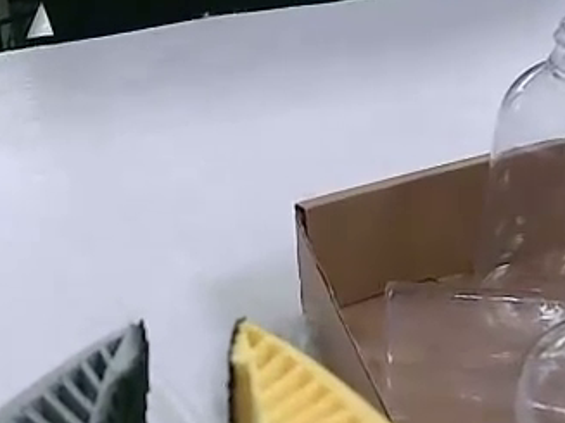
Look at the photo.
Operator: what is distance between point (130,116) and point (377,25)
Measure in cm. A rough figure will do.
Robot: 15
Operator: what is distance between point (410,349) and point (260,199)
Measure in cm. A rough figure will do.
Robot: 10
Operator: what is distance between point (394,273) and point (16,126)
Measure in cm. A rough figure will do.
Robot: 21
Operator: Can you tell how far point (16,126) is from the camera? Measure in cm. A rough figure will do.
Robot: 38
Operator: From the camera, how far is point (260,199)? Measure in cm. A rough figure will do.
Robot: 33
